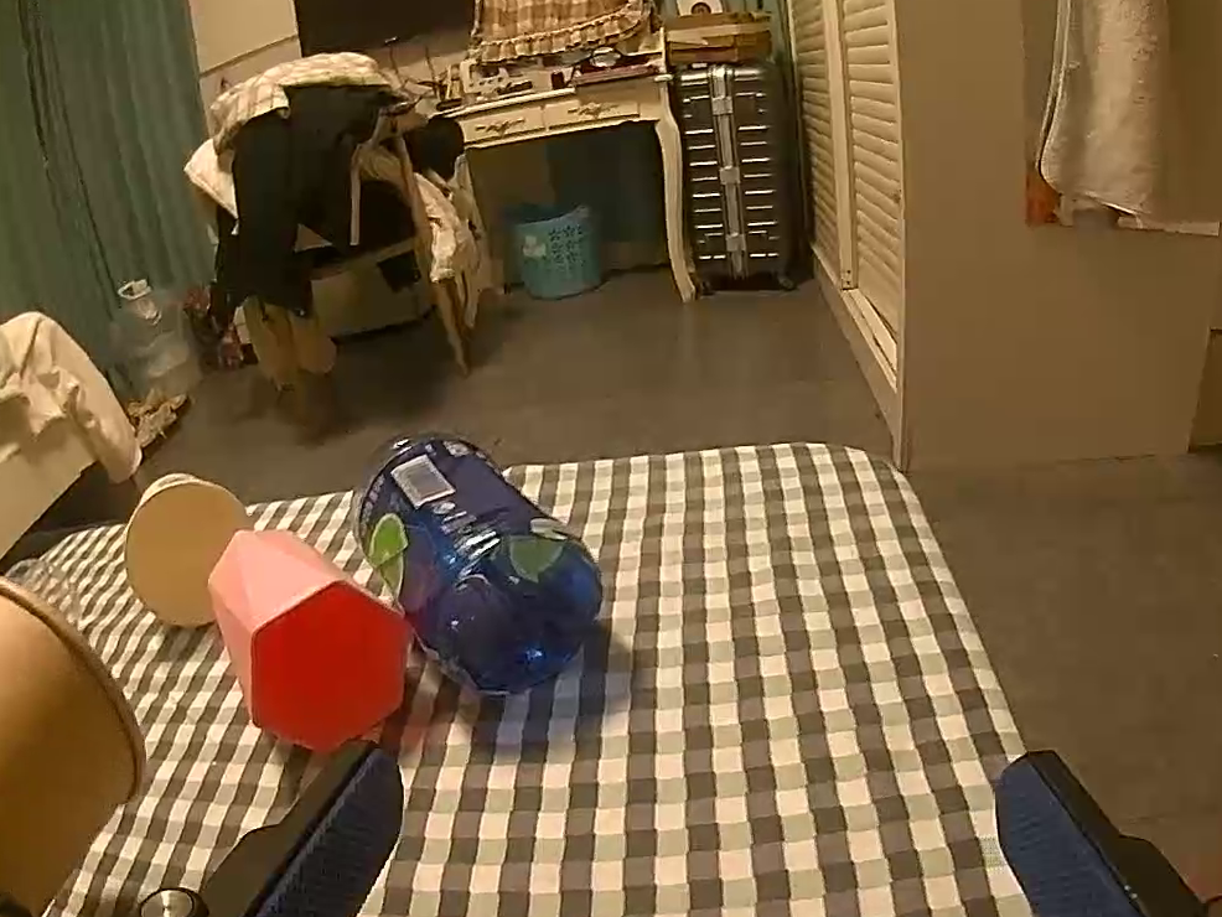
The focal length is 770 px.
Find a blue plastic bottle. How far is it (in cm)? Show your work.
Pixel: (500, 590)
Edges: (413, 625), (528, 501)
Apparent size = sqrt((528 - 413)**2 + (625 - 501)**2) = 169 px
Real size ~ 5.8 cm
Depth = focal length * real size / apparent size = 770 * 5.8 / 169 = 26.4 cm
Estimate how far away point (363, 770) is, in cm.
9.5
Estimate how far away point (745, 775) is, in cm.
23.0
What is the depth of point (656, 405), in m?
1.622
